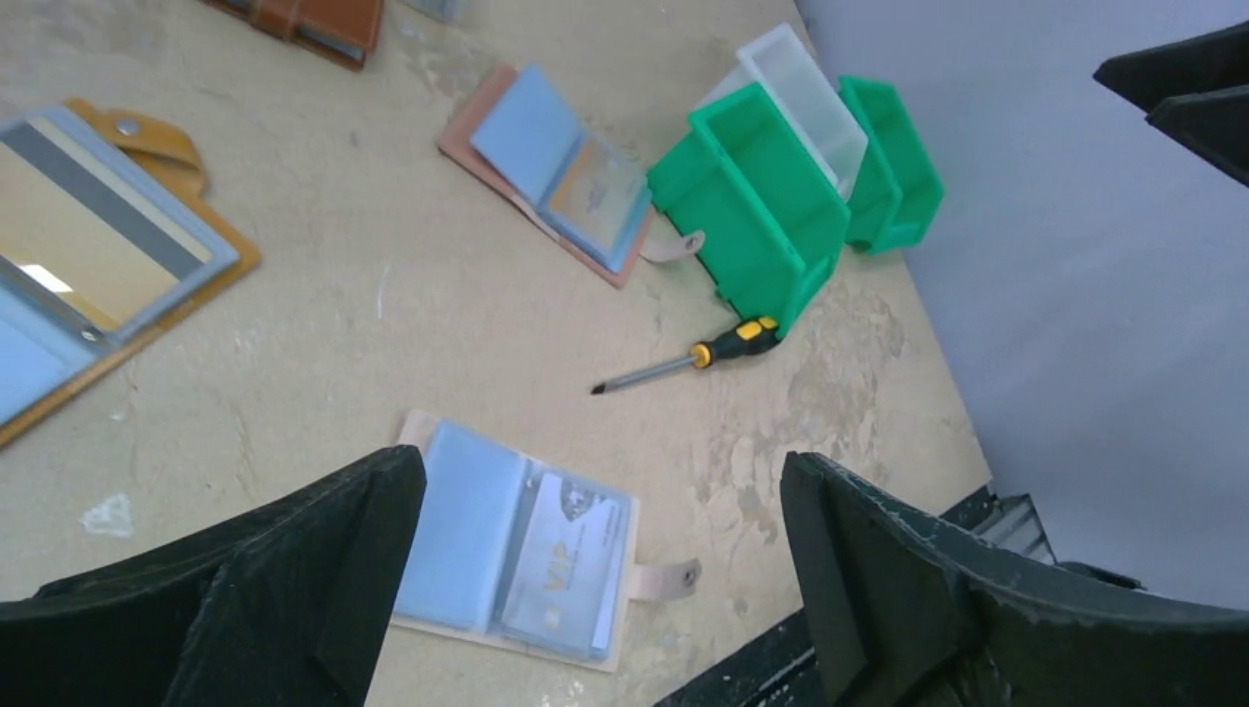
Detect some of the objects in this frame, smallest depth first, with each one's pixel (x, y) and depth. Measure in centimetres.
- brown wallet: [159, 148], 29.4 cm
- white wallet: [511, 550], 34.1 cm
- green plastic bin: [773, 226], 46.8 cm
- screwdriver: [754, 336], 49.8 cm
- white plastic bin: [776, 59], 60.7 cm
- green plastic bin: [897, 195], 63.2 cm

